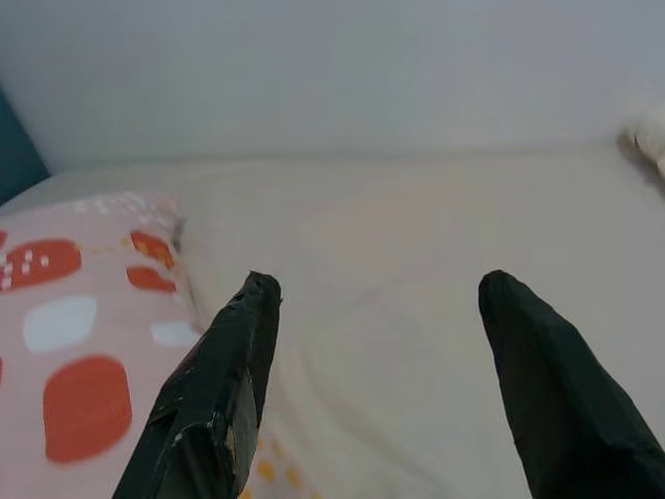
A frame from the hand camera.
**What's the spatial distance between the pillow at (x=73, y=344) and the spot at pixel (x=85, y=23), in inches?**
~31.1 in

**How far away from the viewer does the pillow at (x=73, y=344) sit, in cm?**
~28.6 cm

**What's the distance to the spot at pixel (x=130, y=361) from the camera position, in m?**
~0.280 m

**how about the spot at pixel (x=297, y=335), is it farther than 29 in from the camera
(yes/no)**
No

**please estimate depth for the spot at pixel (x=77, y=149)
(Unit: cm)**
~97.1 cm

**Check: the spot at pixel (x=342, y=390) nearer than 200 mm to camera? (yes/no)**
No

